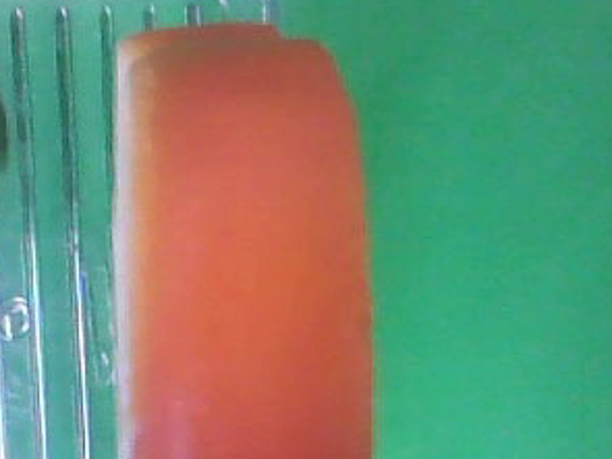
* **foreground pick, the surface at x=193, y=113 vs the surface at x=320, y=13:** surface at x=193, y=113
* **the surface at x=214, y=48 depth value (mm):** 87
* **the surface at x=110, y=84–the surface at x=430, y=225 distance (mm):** 89
